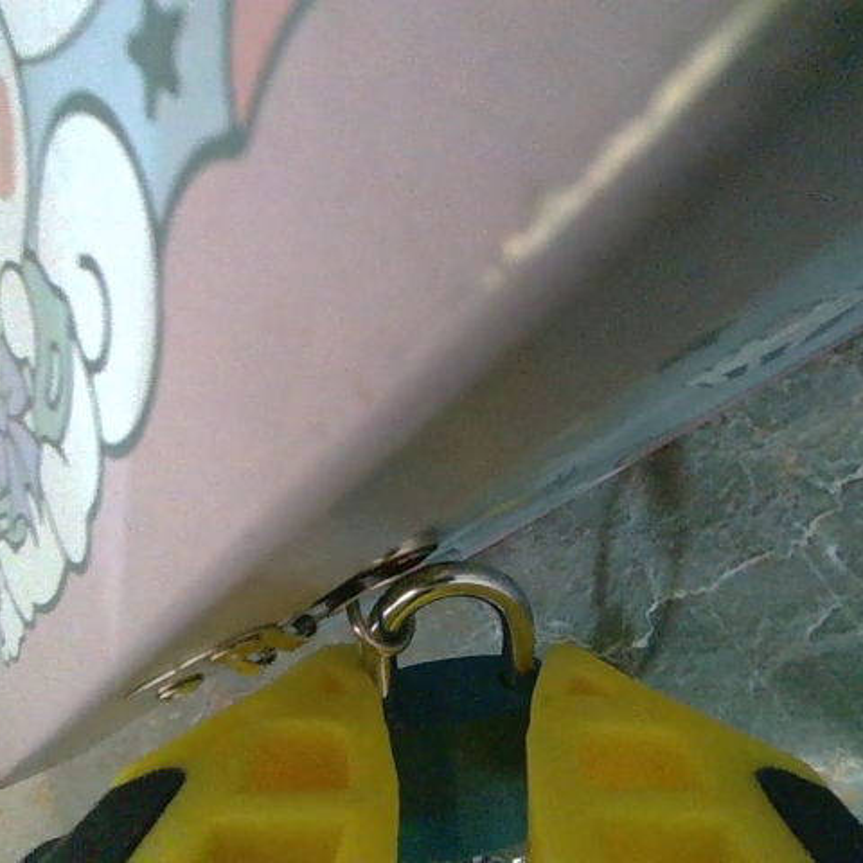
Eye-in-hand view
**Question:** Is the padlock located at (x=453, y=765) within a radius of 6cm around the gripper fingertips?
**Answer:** yes

